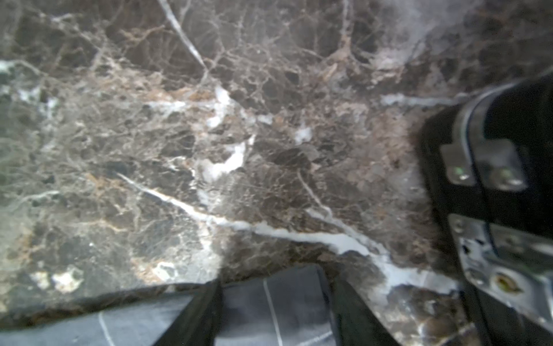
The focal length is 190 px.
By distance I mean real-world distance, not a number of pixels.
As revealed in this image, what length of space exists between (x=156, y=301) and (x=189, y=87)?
108 mm

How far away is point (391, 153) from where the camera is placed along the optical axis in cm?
9.6

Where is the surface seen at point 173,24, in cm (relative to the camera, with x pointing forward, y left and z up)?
(10.1, 5.3, 7.4)

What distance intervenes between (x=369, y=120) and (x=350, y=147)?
15 mm

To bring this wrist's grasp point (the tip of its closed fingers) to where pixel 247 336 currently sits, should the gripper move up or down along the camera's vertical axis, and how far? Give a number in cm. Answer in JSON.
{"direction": "down", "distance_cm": 2.1}

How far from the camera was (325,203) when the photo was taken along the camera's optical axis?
9.9cm

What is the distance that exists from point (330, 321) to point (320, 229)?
39 mm

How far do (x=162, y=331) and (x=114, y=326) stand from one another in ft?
0.092

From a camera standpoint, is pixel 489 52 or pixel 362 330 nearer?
pixel 362 330

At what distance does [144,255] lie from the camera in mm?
106

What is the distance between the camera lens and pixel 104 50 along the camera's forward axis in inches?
4.10

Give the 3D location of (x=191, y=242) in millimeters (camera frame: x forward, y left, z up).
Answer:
(104, 44, -33)

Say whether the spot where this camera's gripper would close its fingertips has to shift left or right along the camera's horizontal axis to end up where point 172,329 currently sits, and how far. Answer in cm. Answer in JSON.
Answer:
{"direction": "left", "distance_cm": 3.4}

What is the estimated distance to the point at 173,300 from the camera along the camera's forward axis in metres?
0.103

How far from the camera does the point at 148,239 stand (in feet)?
0.348

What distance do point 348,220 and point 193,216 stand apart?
8.1 centimetres

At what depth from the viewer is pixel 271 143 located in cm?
10.0

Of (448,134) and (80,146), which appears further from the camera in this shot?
(80,146)

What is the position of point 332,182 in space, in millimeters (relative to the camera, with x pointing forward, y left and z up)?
(98, -30, -3)

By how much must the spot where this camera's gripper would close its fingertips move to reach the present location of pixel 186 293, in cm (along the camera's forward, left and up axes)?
(0.9, 4.7, -0.8)

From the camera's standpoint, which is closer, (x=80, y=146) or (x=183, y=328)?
(x=183, y=328)

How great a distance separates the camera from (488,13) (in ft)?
0.298

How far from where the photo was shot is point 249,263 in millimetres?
102

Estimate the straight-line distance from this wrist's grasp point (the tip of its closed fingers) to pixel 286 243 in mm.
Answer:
20

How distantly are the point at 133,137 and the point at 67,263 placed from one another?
3.06 inches
